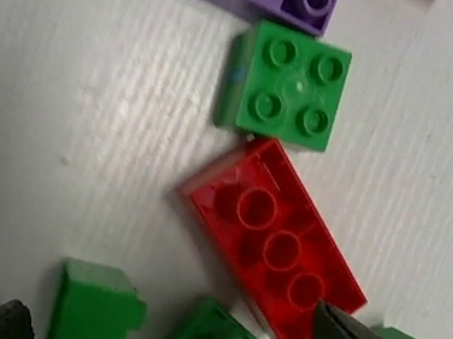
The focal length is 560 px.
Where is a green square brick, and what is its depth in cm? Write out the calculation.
Location: (283, 88)
Opposite edges: (227, 70), (340, 98)
Size in the image = √((340 - 227)² + (98 - 70)²) = 116 px
Real size ≈ 3.7 cm
Distance = focal length × real size / size in the image = 560 × 3.7 / 116 = 17.9 cm
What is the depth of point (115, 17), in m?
0.169
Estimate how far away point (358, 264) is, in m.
0.206
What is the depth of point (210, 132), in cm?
18.3
